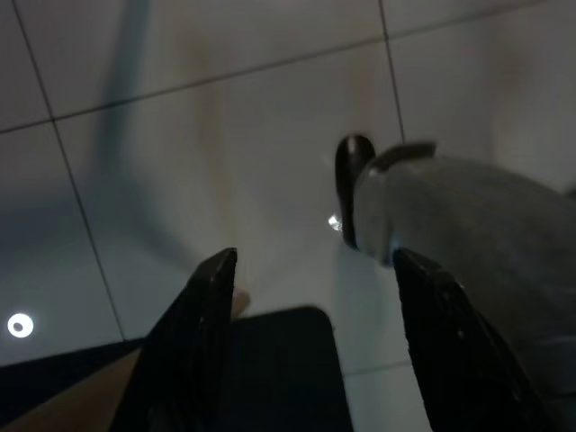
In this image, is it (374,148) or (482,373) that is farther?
(374,148)

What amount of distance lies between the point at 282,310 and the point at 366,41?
1.536 feet

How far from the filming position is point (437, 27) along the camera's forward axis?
1.843 ft

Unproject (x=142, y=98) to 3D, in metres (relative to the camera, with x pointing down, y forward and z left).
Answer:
(-0.192, 0.582, 0.237)

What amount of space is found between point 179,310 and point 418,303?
0.058 metres

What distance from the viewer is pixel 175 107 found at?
583 mm

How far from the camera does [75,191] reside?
0.615 metres

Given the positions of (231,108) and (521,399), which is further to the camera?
(231,108)

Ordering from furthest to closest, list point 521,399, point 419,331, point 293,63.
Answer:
point 293,63 → point 419,331 → point 521,399

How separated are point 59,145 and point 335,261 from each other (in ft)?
1.674

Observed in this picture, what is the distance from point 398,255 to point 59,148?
0.664 meters

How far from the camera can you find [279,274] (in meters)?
0.639

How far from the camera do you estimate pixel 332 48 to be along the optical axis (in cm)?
56.5

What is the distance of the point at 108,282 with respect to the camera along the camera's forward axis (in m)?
0.653

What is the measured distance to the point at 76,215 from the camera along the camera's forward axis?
626 mm

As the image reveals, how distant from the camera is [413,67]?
0.576 m

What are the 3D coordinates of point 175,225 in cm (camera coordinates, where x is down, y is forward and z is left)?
(1.5, 62.3, 19.4)

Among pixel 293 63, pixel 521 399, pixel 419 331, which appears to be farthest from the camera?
pixel 293 63

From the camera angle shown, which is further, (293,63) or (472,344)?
(293,63)

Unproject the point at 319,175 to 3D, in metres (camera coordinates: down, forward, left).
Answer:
(-0.069, 0.602, -0.051)

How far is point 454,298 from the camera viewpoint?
79mm

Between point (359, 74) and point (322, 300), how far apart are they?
1.273ft

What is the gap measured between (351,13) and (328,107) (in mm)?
143
